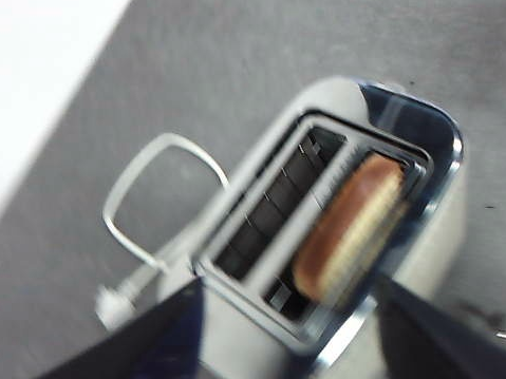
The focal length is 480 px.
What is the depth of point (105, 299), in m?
0.559
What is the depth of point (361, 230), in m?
0.317
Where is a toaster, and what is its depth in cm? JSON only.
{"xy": [287, 351], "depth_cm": 30.8}
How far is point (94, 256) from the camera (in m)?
0.620
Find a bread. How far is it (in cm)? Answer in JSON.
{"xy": [347, 240], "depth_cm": 30.8}
